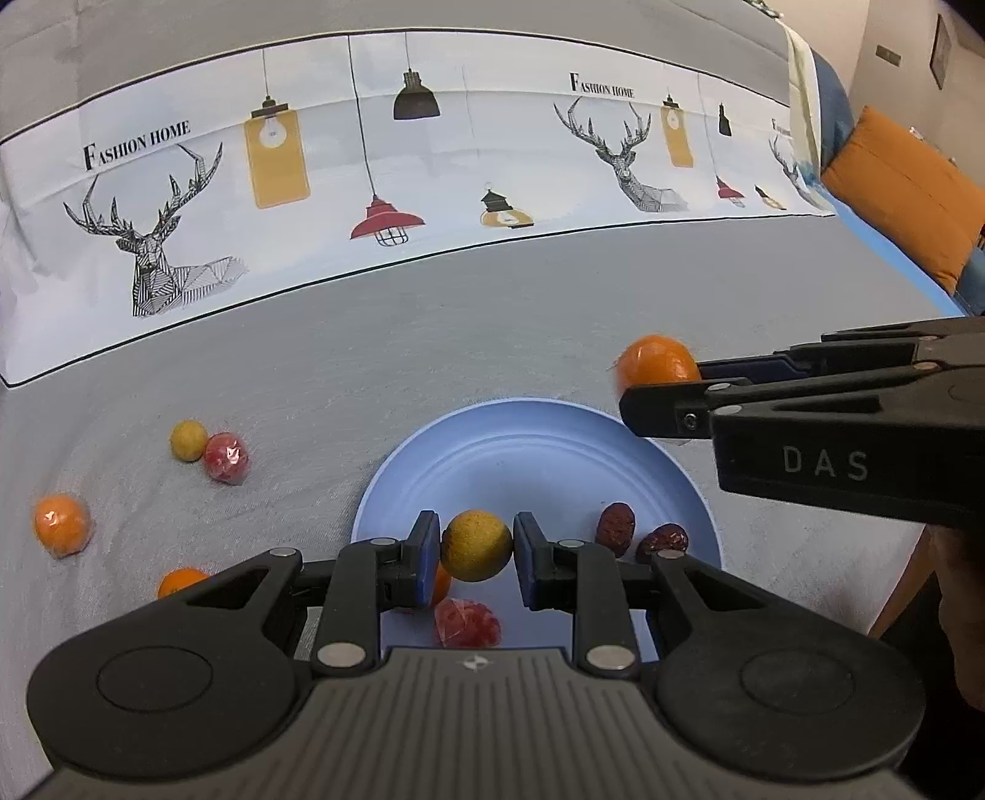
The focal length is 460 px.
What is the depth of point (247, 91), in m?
0.357
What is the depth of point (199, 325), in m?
0.342
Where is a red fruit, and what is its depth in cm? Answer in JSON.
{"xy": [466, 623], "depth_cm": 18.5}
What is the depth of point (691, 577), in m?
0.084
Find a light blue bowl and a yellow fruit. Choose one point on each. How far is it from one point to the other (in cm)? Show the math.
Light blue bowl: at (555, 460), depth: about 28.0 cm
Yellow fruit: at (477, 543), depth: about 14.1 cm
Offset across the image: about 4.9 cm
Depth offset = 28.0 - 14.1 = 13.9 cm
Distance = sqrt(offset across the image^2 + depth offset^2) = sqrt(4.9^2 + 13.9^2) = 14.7 cm
